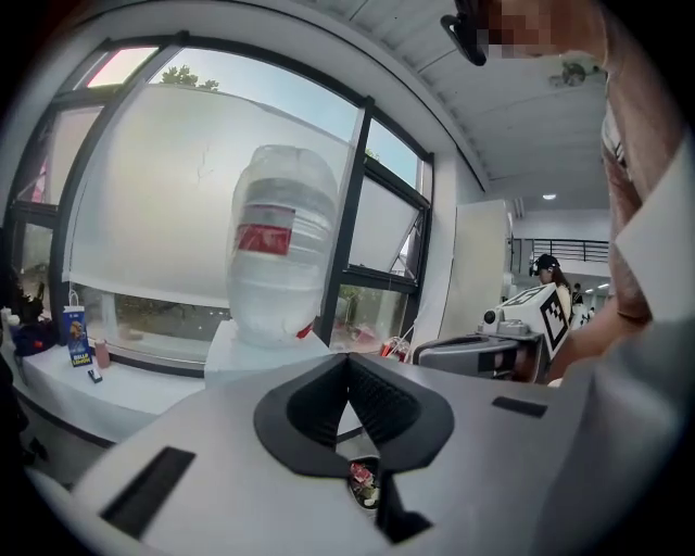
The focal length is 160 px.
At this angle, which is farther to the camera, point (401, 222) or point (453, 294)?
point (401, 222)

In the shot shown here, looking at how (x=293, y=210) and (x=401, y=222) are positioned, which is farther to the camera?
(x=401, y=222)

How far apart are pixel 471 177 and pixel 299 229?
233.3cm

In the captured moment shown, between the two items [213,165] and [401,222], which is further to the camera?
[401,222]

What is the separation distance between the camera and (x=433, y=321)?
129.1 cm

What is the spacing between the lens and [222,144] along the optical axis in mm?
596

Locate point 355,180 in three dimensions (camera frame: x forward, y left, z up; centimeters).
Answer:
(96.1, -6.2, 60.1)

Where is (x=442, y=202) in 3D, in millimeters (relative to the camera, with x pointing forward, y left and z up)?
(1355, -916, 691)

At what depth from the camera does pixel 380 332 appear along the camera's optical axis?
4.854ft

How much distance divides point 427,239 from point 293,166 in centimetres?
145.0

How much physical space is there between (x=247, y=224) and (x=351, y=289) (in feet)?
3.20

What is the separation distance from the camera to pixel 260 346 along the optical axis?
33.0 centimetres

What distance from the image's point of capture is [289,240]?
312 mm

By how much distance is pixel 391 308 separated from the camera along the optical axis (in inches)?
59.39

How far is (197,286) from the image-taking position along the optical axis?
629mm

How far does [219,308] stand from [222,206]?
0.51m

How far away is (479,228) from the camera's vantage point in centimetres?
106.5
